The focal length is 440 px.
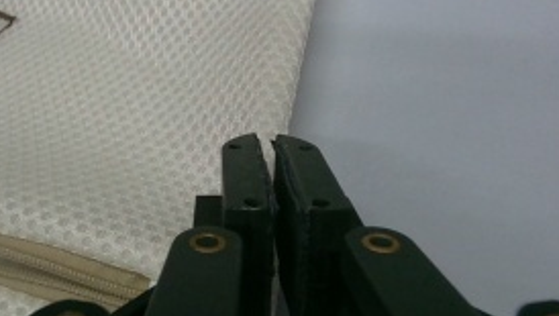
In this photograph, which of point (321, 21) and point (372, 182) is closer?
point (372, 182)

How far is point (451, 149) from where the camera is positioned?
0.432 feet

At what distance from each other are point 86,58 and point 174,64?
0.116ft

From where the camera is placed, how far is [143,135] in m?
0.14

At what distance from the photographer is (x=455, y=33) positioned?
15.1cm

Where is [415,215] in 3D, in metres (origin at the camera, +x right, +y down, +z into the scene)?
(0.036, 0.015, 0.124)

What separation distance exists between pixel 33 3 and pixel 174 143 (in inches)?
3.92

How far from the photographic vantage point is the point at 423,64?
0.479ft

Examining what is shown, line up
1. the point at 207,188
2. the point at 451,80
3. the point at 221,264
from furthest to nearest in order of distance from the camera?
the point at 451,80 → the point at 207,188 → the point at 221,264

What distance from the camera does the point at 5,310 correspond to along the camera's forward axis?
0.10 metres

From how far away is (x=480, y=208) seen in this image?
124mm

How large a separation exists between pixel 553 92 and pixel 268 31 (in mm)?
88

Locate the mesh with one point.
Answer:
(270, 145)

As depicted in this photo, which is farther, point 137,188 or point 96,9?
point 96,9

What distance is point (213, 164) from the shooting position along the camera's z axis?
0.13 m

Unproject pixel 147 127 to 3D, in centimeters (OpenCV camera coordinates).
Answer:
(-4.3, -1.0, 14.1)

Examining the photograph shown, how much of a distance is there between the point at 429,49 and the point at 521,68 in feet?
0.09

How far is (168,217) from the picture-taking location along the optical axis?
114 mm
